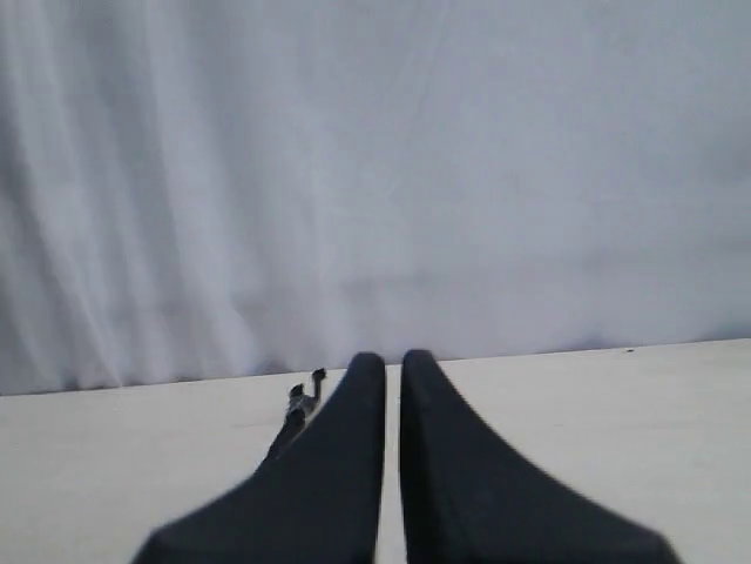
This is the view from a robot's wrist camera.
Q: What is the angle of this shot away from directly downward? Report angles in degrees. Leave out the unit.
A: 74
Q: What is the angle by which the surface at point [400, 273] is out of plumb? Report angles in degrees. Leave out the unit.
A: 5
